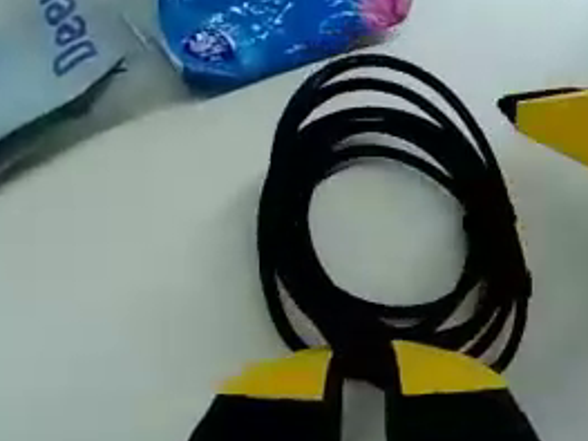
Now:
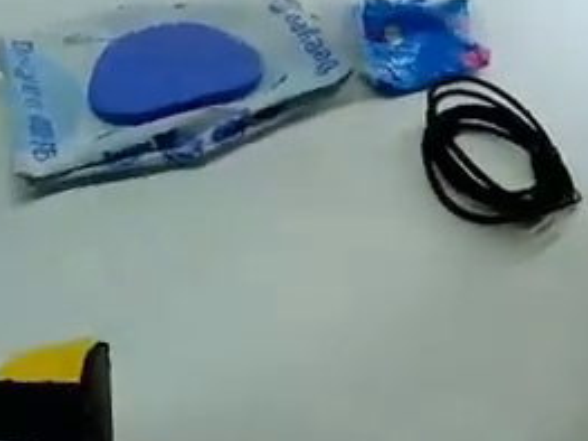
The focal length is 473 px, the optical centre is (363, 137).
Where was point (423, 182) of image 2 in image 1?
[252, 287]
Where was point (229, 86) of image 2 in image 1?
out of view
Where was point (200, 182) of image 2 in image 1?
out of view
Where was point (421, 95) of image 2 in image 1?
[280, 83]
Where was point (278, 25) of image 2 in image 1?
out of view
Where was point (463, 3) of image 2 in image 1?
out of view
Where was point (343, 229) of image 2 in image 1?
[89, 425]
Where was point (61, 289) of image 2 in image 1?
out of view
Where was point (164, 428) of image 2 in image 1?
out of view
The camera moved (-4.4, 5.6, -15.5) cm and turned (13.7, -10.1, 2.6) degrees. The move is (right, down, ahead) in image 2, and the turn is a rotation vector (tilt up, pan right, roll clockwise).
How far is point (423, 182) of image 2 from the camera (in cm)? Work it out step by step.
Same point in image 1: (252, 287)
Lens distortion: too large to triangulate
Depth ≈ 28.2 cm
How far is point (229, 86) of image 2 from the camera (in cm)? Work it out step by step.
Same point in image 1: out of view, so can't triangulate
Depth ≈ 26.6 cm
